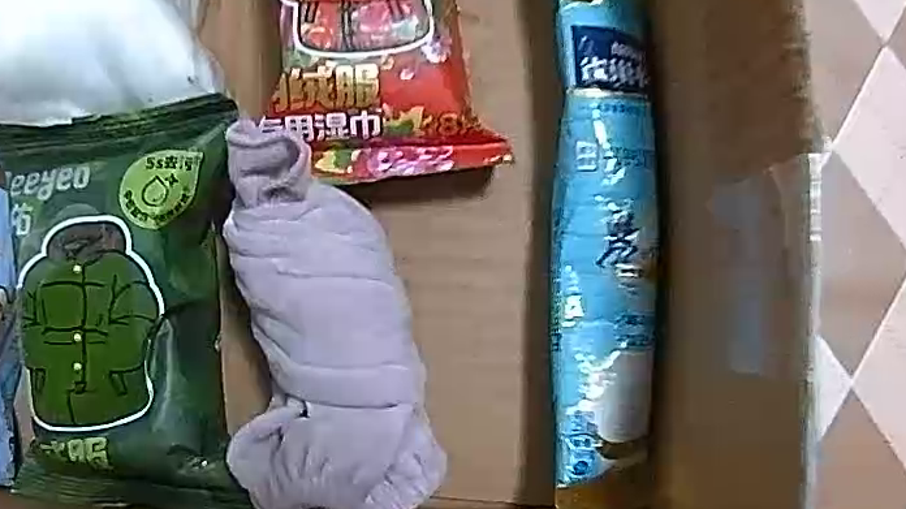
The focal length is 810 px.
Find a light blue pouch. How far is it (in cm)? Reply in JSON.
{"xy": [604, 202], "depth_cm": 21.3}
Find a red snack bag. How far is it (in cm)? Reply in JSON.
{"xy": [374, 90], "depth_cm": 21.2}
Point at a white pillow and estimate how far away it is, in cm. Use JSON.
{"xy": [69, 1], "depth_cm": 19.5}
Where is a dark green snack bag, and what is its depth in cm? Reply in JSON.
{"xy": [113, 202], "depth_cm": 19.5}
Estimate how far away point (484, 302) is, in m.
0.24
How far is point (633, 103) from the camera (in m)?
0.22
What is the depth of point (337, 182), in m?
0.22
